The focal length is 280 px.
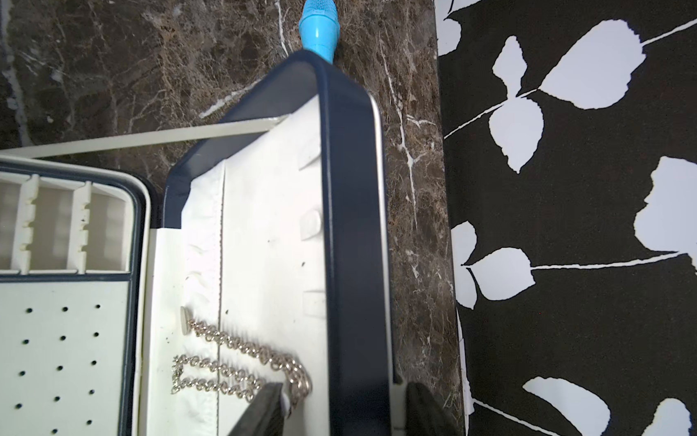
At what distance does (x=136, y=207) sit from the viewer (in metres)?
0.178

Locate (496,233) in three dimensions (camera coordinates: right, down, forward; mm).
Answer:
(228, 23, 433)

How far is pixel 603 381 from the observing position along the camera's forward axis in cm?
31.3

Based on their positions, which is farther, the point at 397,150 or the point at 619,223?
the point at 397,150

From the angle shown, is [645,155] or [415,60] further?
[415,60]

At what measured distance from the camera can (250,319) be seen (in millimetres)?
131

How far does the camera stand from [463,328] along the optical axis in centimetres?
45.2

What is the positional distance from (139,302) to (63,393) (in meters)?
0.054

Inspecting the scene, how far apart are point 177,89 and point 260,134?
0.199 m

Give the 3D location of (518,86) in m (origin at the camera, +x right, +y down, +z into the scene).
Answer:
(0.250, -0.180, 0.428)

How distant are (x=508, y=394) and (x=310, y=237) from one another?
43.8 centimetres

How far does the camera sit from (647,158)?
309 mm

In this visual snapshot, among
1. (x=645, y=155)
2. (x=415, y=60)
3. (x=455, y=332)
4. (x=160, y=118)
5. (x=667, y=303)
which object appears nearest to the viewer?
(x=160, y=118)

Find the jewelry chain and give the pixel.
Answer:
(245, 349)

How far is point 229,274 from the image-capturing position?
5.87 inches

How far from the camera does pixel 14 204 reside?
0.486ft

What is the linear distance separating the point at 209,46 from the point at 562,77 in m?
0.436

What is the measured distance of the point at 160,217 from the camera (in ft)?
0.625
